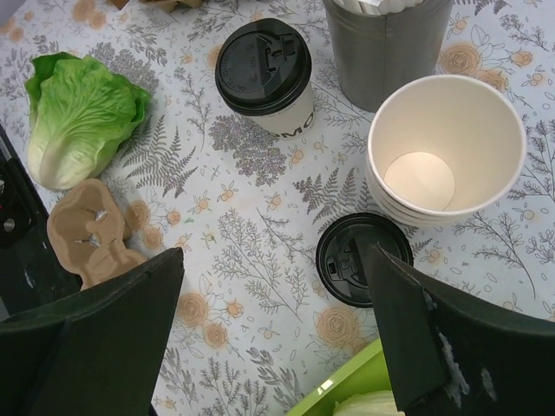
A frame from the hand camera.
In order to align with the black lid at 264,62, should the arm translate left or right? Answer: left
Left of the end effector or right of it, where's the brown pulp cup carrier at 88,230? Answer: left
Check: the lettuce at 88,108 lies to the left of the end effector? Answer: yes
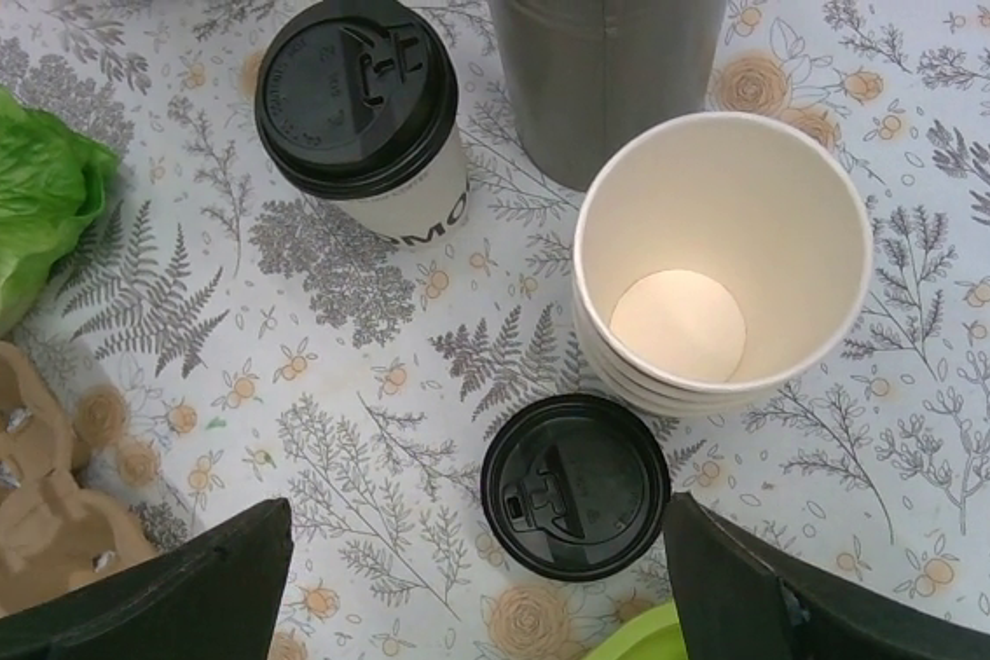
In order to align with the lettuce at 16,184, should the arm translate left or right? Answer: left
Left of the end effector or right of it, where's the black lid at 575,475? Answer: right
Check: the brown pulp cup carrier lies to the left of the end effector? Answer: yes
